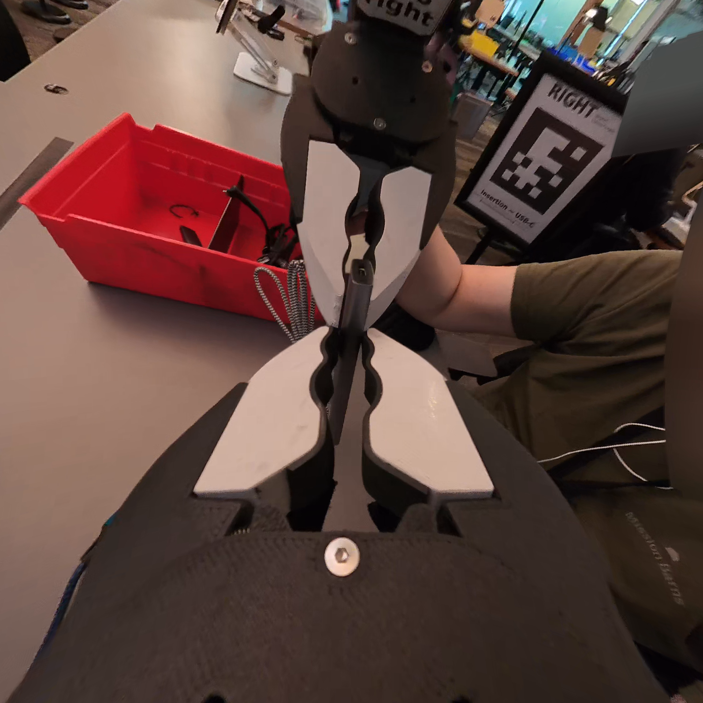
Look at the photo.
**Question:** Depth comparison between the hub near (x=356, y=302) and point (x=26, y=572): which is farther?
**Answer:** point (x=26, y=572)

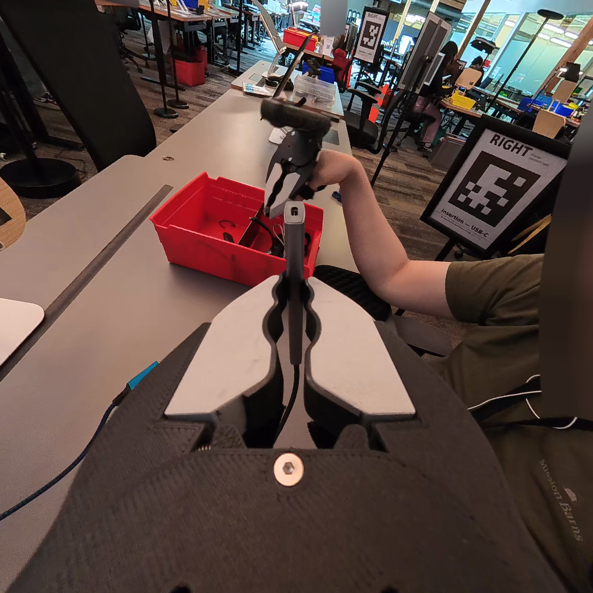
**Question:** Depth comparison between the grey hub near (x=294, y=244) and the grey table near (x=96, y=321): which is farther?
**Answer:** grey table

